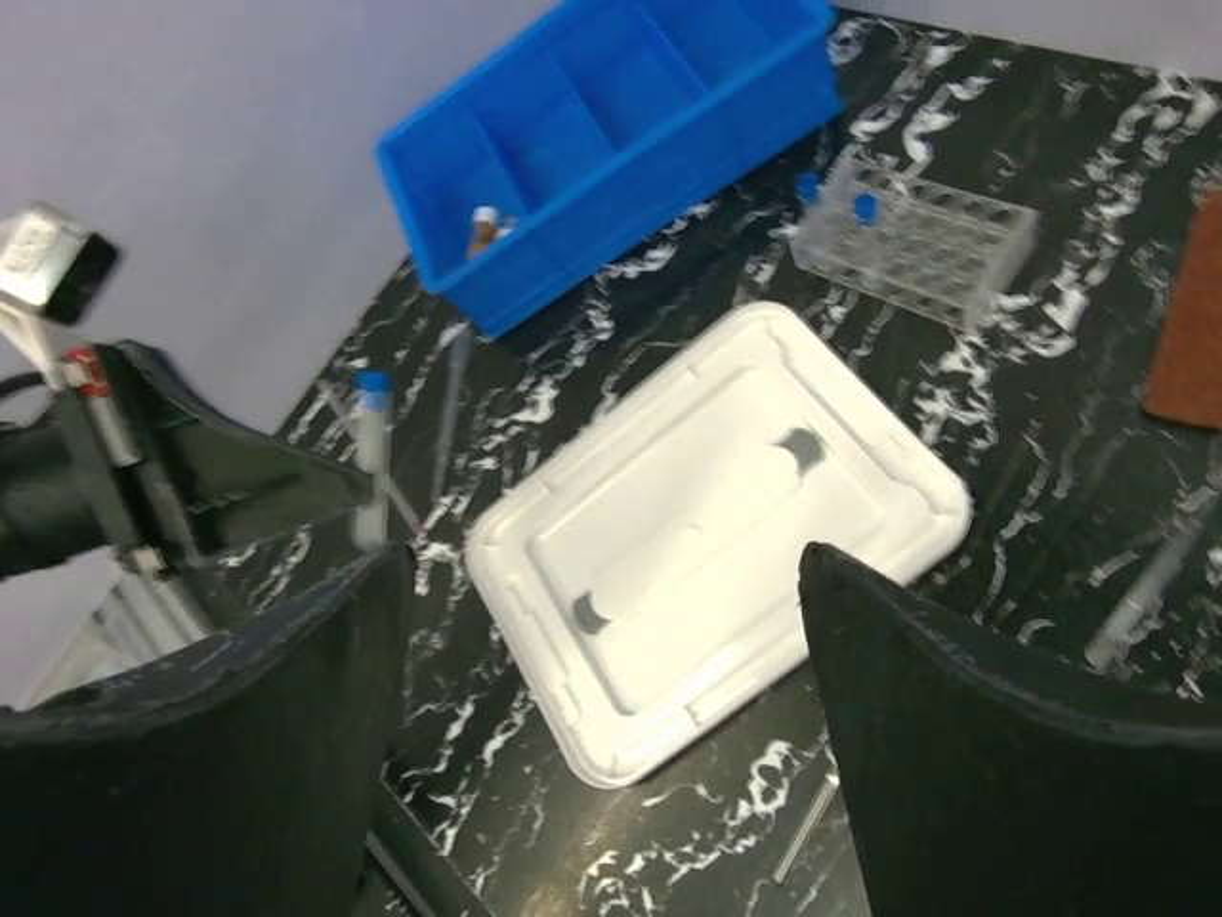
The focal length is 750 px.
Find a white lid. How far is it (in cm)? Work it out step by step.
Pixel: (634, 572)
Edges: (521, 667), (881, 402)
Span in the image = sqrt((881 - 521)^2 + (667 - 402)^2) = 447 px
True span ≈ 29.4 cm
Distance from the camera = focal length * true span / span in the image = 750 * 29.4 / 447 = 49.3 cm
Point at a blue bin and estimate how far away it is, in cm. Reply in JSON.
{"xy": [621, 109], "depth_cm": 65.7}
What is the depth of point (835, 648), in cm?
12.0
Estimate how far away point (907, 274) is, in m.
0.480
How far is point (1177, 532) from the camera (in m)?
0.400
